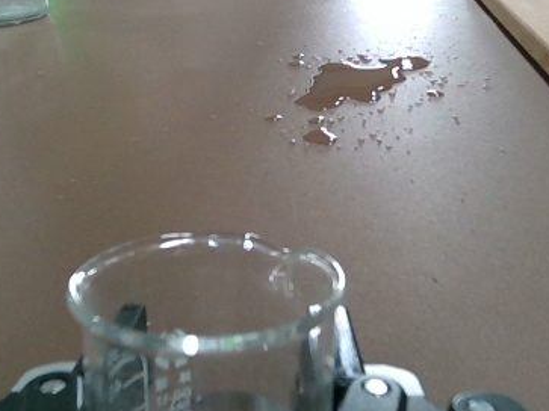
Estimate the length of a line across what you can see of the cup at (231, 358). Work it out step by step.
Physical size ≈ 5.7 cm
Opposite edges: (83, 358), (333, 358)
Apparent size = 333 - 83 = 250 px
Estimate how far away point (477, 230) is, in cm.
21.6
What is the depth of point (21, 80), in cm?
39.7
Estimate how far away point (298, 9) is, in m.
0.535
